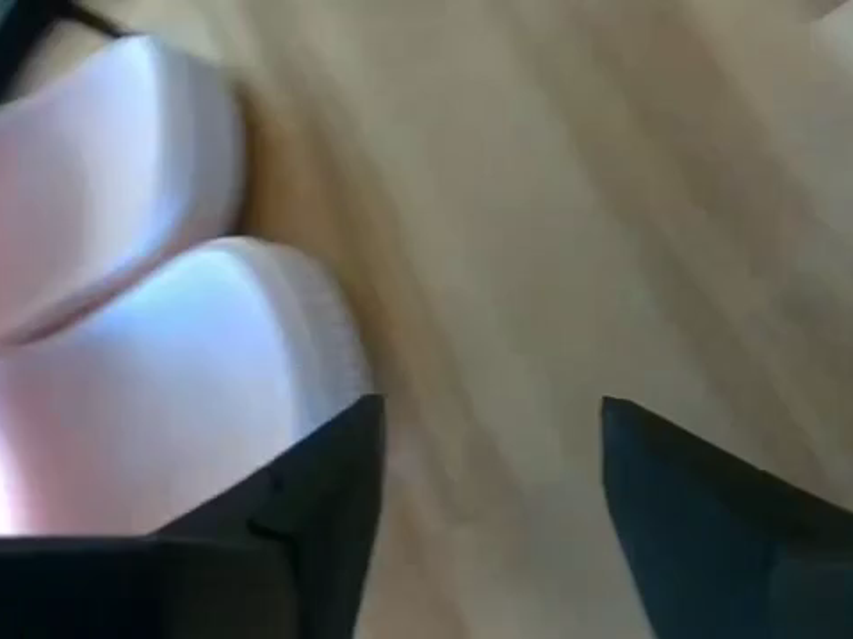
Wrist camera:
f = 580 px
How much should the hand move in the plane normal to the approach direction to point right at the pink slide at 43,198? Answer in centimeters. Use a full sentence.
To line the gripper up with the pink slide at 43,198 in its own frame, it should move 14.9 cm left and 3.0 cm up.

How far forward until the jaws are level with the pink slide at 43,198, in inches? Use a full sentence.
Only counting the approach direction, the pink slide at 43,198 is forward of the fingertip plane by 4.0 in.

